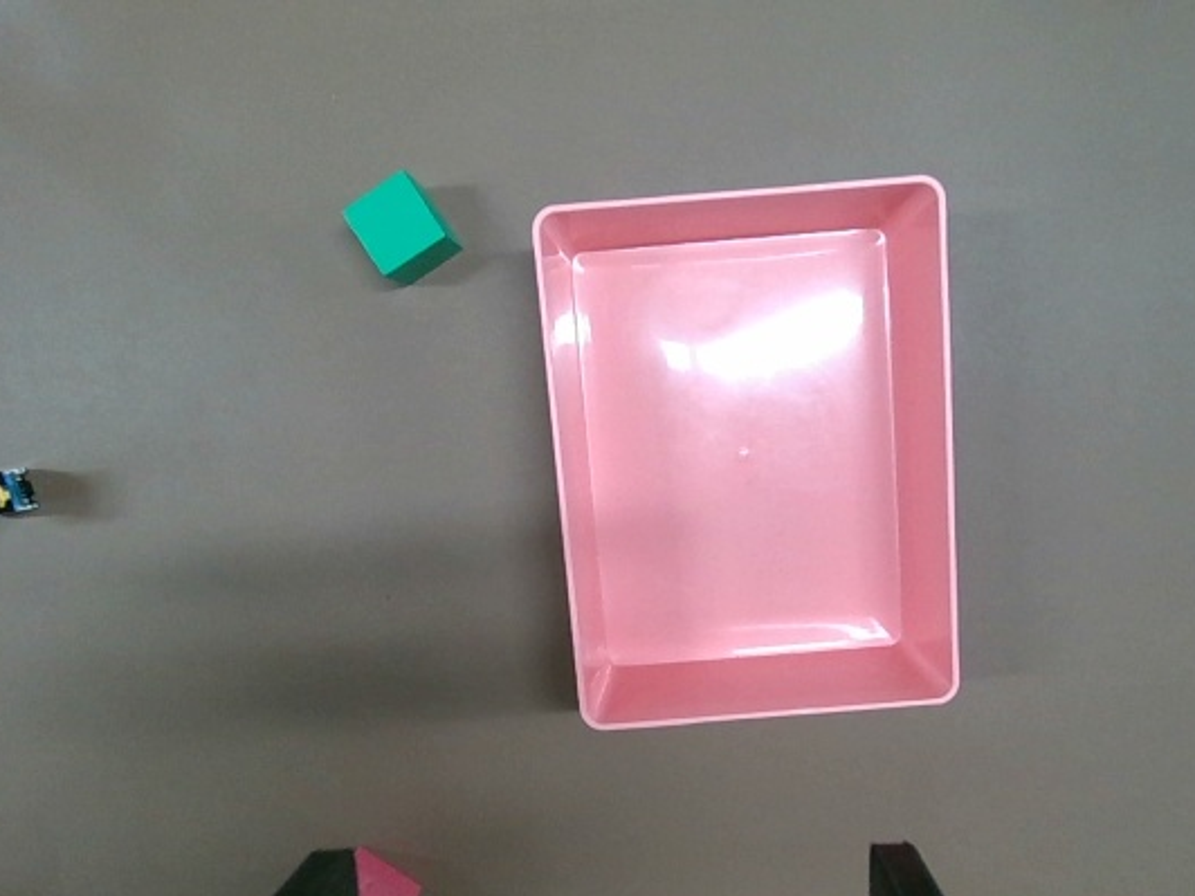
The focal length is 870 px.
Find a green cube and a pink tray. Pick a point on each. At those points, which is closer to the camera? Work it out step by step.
Green cube: at (394, 218), depth ≈ 55.3 cm
Pink tray: at (749, 353), depth ≈ 60.9 cm
Comparison: 55.3 < 60.9
Closer: green cube
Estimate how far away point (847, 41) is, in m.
0.571
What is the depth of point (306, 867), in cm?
14.1
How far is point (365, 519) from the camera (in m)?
0.630
